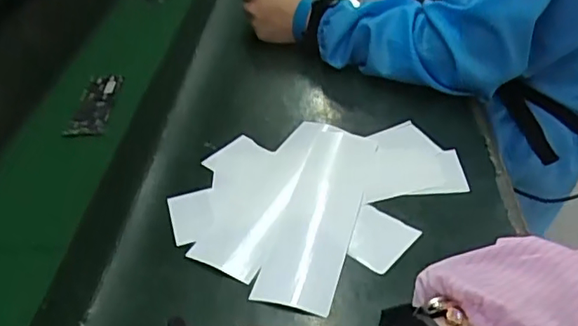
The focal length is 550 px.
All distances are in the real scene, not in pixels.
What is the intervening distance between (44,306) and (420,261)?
0.967 feet

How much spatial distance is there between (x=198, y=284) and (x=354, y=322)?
5.00 inches

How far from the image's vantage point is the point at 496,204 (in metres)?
0.483

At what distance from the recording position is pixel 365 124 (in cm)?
59.6

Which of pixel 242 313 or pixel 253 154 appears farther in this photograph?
pixel 253 154

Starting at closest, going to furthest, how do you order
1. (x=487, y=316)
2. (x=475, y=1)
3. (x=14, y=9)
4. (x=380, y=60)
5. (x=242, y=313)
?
(x=487, y=316)
(x=242, y=313)
(x=475, y=1)
(x=380, y=60)
(x=14, y=9)

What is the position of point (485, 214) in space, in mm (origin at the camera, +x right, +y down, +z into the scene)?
(170, 45, 477)

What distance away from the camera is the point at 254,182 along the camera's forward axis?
0.515 meters

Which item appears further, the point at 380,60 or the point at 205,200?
the point at 380,60

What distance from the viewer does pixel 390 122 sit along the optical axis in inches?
22.76

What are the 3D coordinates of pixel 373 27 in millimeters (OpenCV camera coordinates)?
(91, -146, 592)

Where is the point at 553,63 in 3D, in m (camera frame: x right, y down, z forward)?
(0.306, -0.115, 0.637)

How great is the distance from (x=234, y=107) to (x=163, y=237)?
206 millimetres

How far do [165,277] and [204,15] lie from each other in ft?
2.589

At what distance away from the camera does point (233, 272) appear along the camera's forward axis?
1.449 feet

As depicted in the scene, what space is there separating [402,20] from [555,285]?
0.330 meters

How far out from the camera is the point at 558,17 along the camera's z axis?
1.918 feet

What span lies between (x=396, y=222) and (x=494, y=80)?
0.226 m

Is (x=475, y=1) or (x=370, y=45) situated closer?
(x=475, y=1)

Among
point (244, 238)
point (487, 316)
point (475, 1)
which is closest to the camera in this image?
point (487, 316)

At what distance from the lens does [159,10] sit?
0.859 m

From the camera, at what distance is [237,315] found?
0.413 metres

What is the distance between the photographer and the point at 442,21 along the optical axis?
56.0cm
